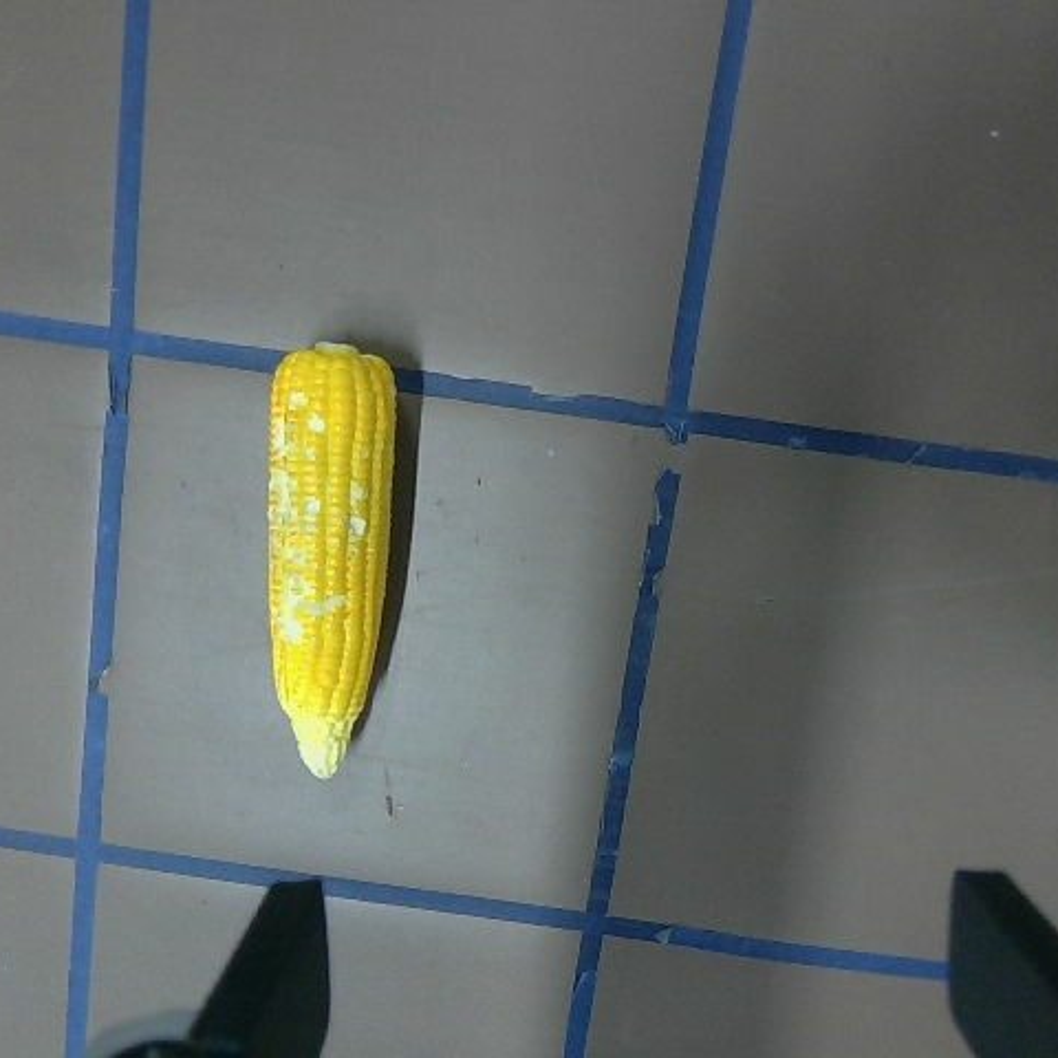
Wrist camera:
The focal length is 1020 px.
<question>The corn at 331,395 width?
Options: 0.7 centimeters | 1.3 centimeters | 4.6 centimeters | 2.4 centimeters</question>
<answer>4.6 centimeters</answer>
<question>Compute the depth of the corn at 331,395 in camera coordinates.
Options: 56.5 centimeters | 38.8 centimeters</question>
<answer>38.8 centimeters</answer>
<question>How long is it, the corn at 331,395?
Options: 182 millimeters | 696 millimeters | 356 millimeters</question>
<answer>182 millimeters</answer>
